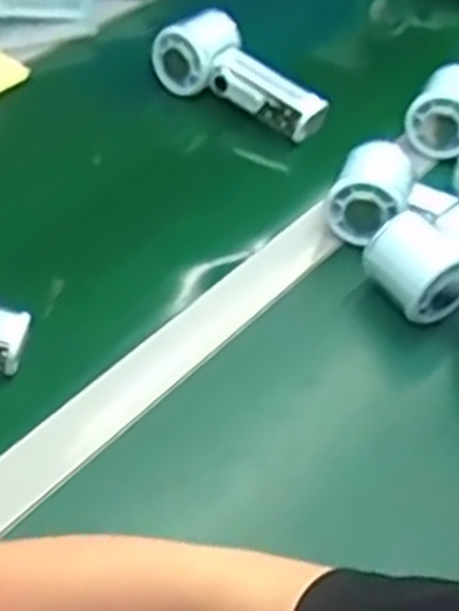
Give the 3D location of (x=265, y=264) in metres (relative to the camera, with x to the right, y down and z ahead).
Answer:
(0.027, -0.031, 0.776)

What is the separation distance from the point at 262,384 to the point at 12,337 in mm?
163

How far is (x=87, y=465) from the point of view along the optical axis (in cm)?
56.3

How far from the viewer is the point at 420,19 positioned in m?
1.146

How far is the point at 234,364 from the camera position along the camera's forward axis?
60.5 centimetres

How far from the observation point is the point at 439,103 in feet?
2.681

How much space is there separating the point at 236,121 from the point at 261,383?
345 mm

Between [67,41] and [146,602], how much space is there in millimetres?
695

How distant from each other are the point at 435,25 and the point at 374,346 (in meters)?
0.576

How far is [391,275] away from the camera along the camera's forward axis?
0.688 meters

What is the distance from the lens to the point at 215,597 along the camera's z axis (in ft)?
1.231

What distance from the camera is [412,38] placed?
1.177 metres

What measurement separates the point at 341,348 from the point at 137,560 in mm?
313

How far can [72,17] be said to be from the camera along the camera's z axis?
3.037ft

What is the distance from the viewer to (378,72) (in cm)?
125.6

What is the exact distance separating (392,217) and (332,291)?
7.4cm

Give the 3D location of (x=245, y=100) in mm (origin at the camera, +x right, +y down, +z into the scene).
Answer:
(12, -177, 870)

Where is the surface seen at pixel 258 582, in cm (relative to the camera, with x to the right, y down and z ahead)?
(1.2, 11.2, 37.8)
